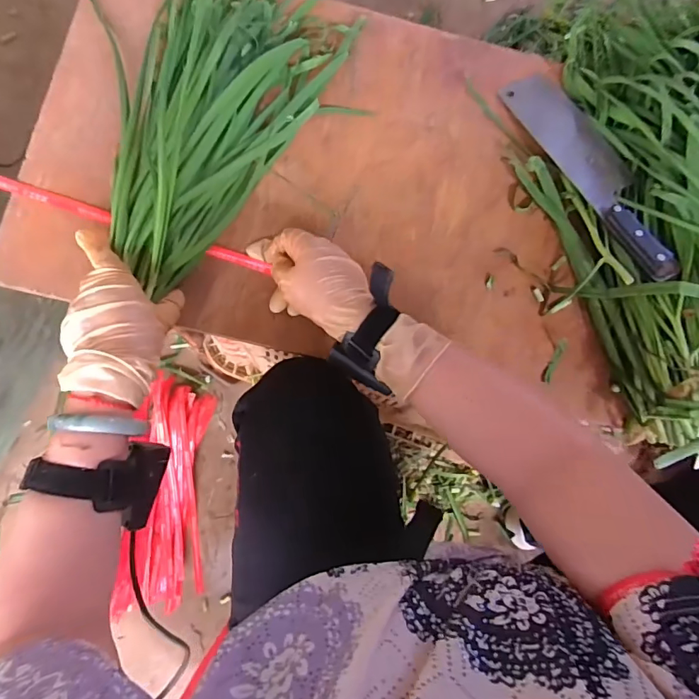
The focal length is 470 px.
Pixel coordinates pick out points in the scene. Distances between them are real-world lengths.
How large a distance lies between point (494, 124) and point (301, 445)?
1.379 ft

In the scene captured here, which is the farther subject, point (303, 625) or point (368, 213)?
point (368, 213)

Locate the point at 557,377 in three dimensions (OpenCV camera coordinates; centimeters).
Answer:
(22.1, 3.0, 50.5)

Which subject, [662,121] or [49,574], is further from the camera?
[662,121]

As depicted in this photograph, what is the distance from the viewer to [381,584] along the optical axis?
287 millimetres

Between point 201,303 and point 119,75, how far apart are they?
25.9cm

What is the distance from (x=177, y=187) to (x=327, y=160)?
0.532ft

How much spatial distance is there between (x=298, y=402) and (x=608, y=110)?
47.5 cm

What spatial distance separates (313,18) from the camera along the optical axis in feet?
1.681

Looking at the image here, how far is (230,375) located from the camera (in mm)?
817

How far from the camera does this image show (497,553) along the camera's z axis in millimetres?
464

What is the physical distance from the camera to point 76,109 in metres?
0.472

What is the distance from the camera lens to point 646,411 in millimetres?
483

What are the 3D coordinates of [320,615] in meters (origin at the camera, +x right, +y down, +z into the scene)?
(-0.017, 0.152, 0.268)

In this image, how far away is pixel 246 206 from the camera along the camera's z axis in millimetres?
482

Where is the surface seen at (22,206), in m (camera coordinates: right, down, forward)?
(-0.326, -0.142, 0.453)

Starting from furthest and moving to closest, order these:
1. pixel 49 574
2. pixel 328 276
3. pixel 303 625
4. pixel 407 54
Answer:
pixel 407 54, pixel 328 276, pixel 49 574, pixel 303 625

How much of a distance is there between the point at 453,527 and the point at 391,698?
661 millimetres

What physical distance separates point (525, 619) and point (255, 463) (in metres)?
0.276

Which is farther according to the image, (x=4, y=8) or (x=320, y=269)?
(x=4, y=8)

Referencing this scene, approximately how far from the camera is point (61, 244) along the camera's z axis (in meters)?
0.451

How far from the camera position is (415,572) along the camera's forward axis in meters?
0.297

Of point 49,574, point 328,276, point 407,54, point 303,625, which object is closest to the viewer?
point 303,625
